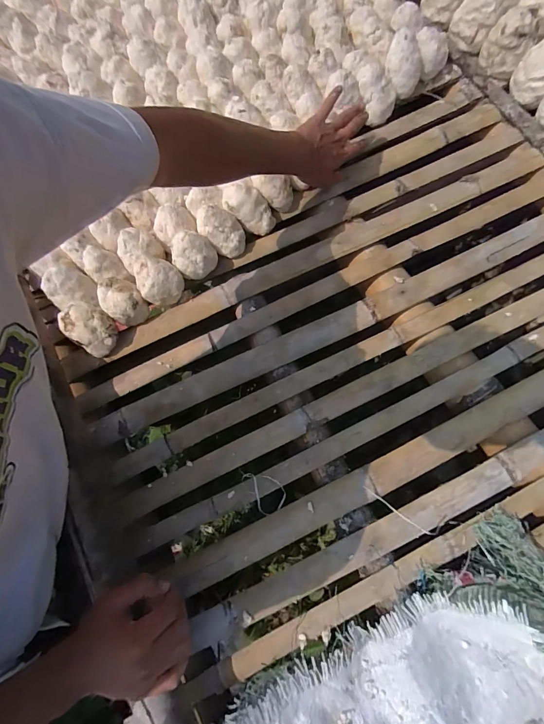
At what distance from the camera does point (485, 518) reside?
0.51 m

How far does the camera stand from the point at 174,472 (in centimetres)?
54.9

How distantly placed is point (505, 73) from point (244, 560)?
98.3 cm

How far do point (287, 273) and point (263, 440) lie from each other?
28.8 centimetres

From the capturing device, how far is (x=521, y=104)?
2.322 ft

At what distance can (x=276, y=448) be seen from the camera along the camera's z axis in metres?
0.56

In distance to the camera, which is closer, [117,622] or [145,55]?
[117,622]

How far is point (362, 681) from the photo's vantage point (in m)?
0.47

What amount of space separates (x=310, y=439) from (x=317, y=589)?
20.0 centimetres

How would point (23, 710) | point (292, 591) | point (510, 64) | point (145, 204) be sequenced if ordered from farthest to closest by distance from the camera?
point (510, 64) → point (145, 204) → point (292, 591) → point (23, 710)

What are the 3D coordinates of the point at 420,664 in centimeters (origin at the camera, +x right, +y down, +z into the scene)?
(18.1, 37.1, 45.0)

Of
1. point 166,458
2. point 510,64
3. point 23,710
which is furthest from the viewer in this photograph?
point 510,64

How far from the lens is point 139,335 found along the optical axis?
1.993 ft

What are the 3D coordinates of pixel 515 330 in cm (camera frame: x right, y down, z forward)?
(39.4, -5.2, 59.7)

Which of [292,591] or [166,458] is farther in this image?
[166,458]

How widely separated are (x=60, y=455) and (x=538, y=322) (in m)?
0.71

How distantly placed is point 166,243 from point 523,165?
670 mm

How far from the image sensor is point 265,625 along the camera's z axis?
49.1 centimetres

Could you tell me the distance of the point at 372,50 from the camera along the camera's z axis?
70.7 centimetres

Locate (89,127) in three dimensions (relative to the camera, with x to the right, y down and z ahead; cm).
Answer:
(-14.5, -18.7, 29.3)

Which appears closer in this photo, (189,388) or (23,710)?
(23,710)

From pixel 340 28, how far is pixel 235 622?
103.5 cm

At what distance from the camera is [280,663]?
47.8 cm
